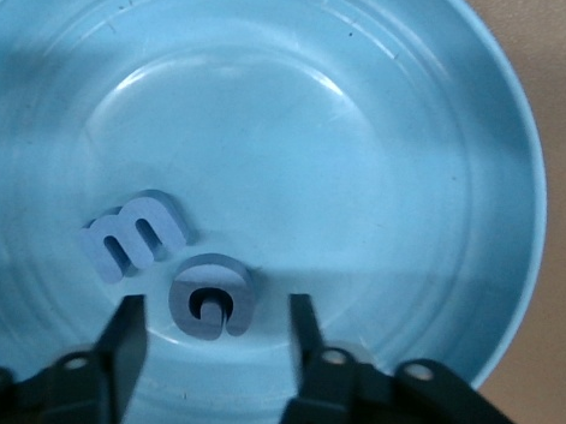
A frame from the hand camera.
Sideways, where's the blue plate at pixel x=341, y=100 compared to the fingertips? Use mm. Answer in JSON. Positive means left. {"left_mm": -43}
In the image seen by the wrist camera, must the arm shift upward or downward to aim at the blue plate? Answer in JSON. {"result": "up"}
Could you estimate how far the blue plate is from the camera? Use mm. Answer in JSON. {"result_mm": 155}
